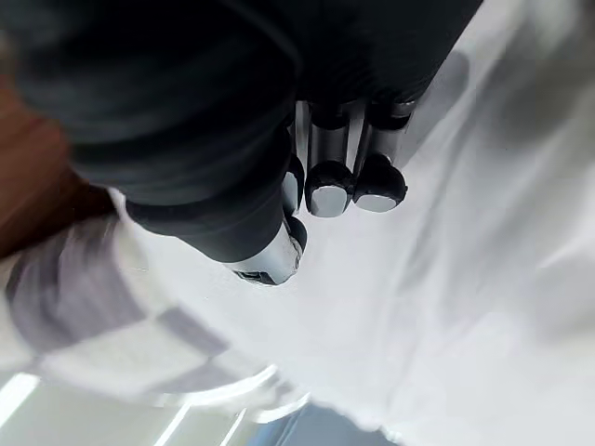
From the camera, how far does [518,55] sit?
0.10m

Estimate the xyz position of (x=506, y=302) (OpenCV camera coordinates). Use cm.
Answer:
(11.7, 3.7, 15.3)

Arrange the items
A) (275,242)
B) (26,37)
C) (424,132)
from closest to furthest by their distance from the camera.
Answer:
(26,37), (275,242), (424,132)

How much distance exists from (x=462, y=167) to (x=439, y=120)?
26 mm

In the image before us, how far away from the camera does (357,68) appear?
0.08m

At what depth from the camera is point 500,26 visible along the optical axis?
9.6cm

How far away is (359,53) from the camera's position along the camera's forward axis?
73 millimetres

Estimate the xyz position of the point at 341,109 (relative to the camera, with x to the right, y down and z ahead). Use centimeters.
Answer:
(2.0, -4.9, 11.1)

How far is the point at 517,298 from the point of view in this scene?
0.487 ft

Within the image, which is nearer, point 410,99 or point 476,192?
point 410,99

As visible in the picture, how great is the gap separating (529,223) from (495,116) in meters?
0.05

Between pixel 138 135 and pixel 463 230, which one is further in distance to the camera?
pixel 463 230

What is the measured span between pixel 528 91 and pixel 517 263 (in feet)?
0.26

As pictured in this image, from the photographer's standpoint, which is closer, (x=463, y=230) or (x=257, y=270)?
(x=257, y=270)

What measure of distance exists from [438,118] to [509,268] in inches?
3.40

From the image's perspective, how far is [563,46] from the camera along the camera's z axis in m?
0.09

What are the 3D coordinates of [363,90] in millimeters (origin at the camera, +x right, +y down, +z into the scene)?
(23, -46, 90)

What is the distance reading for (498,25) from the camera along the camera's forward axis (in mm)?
95

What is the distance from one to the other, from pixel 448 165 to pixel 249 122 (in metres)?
0.12

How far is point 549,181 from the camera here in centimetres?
11.7

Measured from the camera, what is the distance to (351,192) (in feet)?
0.37

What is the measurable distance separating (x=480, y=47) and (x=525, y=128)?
3.8 cm

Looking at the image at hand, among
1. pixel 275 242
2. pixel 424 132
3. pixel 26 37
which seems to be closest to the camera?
pixel 26 37
